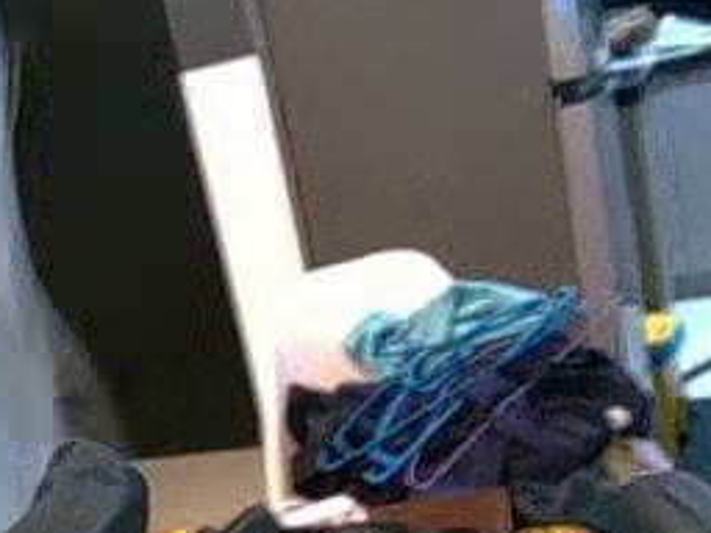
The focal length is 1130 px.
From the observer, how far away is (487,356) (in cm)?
125.8

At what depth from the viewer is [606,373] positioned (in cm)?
118.4

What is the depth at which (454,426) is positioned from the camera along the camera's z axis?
1.183 meters

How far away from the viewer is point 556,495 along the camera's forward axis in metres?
1.101
